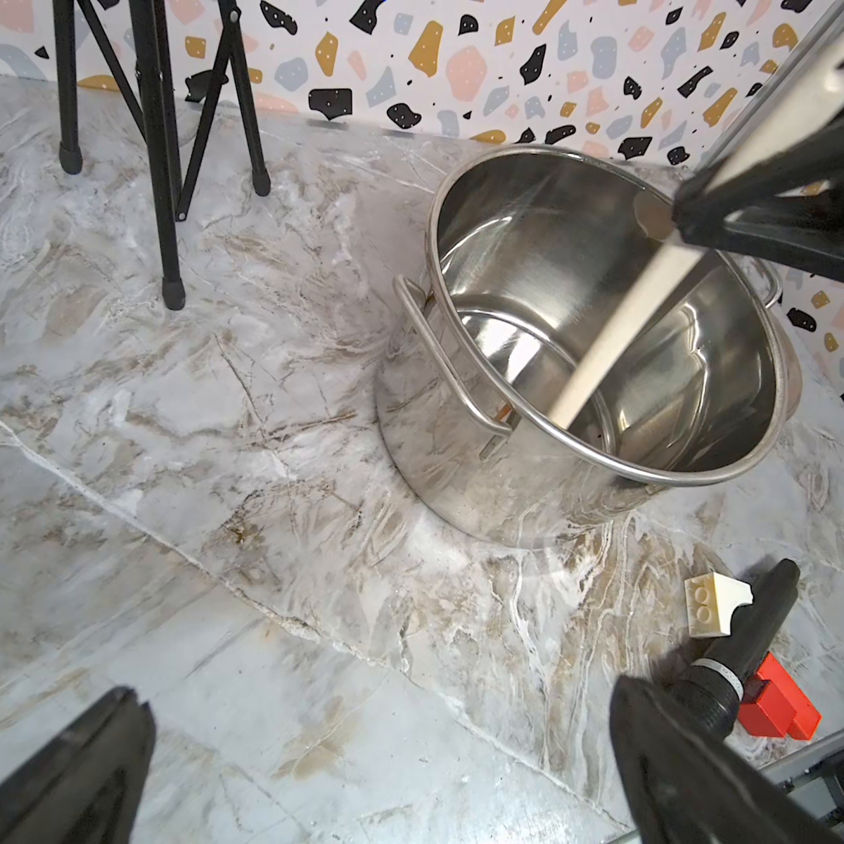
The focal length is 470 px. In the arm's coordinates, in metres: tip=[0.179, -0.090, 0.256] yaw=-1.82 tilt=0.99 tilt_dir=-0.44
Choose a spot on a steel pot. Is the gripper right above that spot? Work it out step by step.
Steel pot: at (546, 226)
Spot straight below the gripper: (275, 711)
Offset right in the image ≈ 0.190 m
Offset up in the image ≈ 0.351 m
Image right, in the arm's axes = (cos(yaw), sin(yaw)) = (cos(-1.82), sin(-1.82)) = (-0.247, -0.969)
Image up, in the arm's axes = (-sin(yaw), cos(yaw)) = (0.969, -0.247)
Move = offset right * image right + offset up * image up = 0.190 * (-0.247, -0.969) + 0.351 * (0.969, -0.247) = (0.293, -0.271) m
New position = tip + move = (0.179, -0.090) + (0.293, -0.271) = (0.472, -0.361) m
Distance to move = sqrt(0.293^2 + (-0.271)^2) = 0.399 m
Lined up (within 0.02 m)? 0.399 >= 0.02, so no
